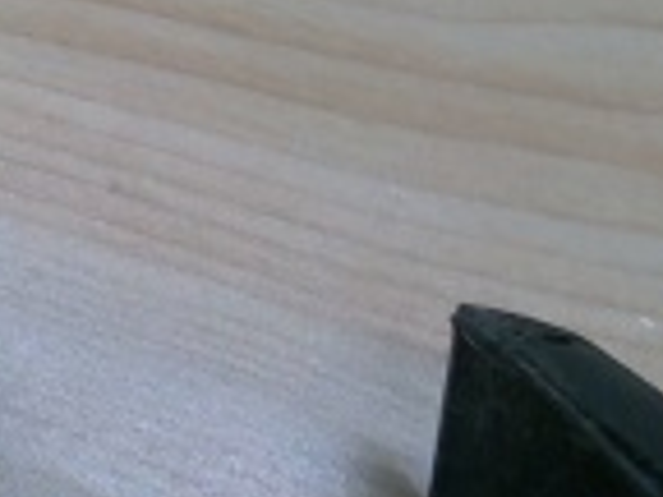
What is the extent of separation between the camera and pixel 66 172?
12.7cm

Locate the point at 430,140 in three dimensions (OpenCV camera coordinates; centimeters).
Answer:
(1.2, -1.4, 14.3)

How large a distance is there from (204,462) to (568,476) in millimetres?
43

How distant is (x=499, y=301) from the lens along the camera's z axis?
13.0 cm

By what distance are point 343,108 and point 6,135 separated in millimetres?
46

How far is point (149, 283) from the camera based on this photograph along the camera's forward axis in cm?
12.0

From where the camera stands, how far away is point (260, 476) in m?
0.109

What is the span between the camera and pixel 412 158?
0.141m

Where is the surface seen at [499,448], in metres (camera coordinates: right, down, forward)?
(0.014, 0.017, 0.090)

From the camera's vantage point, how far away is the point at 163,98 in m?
0.137

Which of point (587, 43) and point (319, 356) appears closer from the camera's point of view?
point (319, 356)

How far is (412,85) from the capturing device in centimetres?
14.9

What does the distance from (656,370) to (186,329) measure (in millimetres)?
56

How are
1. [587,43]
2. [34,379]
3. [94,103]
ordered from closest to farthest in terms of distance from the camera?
[34,379], [94,103], [587,43]

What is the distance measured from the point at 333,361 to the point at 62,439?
1.31 inches

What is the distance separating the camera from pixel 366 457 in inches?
4.48

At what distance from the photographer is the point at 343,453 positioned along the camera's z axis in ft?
0.372

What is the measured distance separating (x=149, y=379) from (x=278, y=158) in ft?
0.123

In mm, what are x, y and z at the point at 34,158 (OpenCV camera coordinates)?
(-38, -12, 127)

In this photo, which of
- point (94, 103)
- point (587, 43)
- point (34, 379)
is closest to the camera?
point (34, 379)

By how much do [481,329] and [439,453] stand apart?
0.013 meters
